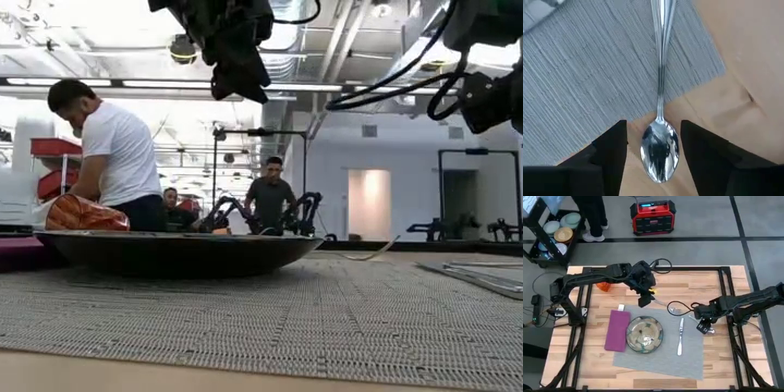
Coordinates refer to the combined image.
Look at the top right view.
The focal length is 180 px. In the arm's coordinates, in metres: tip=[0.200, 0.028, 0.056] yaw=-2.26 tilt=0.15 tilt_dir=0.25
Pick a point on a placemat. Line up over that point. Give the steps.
Placemat: pixel (575, 81)
Going straight down, the gripper lands at: (658, 100)
Gap right in the image ~ -0.082 m
Gap up in the image ~ 0.016 m
Image right, in the arm's axes = (cos(yaw), sin(yaw)) = (cos(-2.26), sin(-2.26)) = (-0.636, -0.772)
Image up, in the arm's axes = (-sin(yaw), cos(yaw)) = (0.772, -0.636)
Move = gap right * image right + gap up * image up = -0.082 * (-0.636, -0.772) + 0.016 * (0.772, -0.636) = (0.065, 0.053) m
New position = tip + move = (0.200, 0.028) + (0.065, 0.053) = (0.265, 0.081) m
Distance to move = sqrt(0.065**2 + 0.053**2) = 0.084 m
Lined up already (within 0.02 m)? 0.084 >= 0.02, so no
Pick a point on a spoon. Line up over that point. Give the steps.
Spoon: pixel (659, 142)
Going straight down, the gripper lands at: (658, 100)
Gap right in the image ~ 0.002 m
Gap up in the image ~ -0.036 m
Image right, in the arm's axes = (cos(yaw), sin(yaw)) = (cos(-2.26), sin(-2.26)) = (-0.636, -0.772)
Image up, in the arm's axes = (-sin(yaw), cos(yaw)) = (0.772, -0.636)
Move = gap right * image right + gap up * image up = 0.002 * (-0.636, -0.772) + (-0.036) * (0.772, -0.636) = (-0.029, 0.021) m
New position = tip + move = (0.200, 0.028) + (-0.029, 0.021) = (0.171, 0.049) m
Distance to move = sqrt((-0.029)**2 + 0.021**2) = 0.036 m
Lined up already (within 0.02 m)? 0.036 >= 0.02, so no
